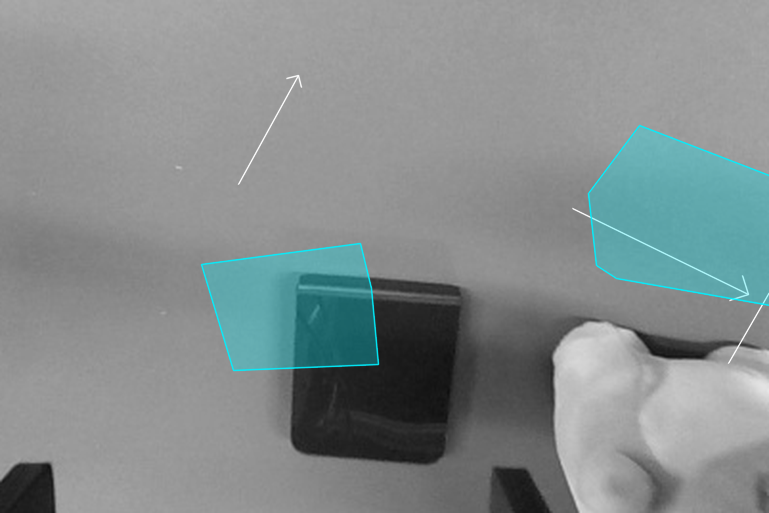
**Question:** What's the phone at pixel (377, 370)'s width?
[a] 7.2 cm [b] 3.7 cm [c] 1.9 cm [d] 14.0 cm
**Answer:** [a] 7.2 cm

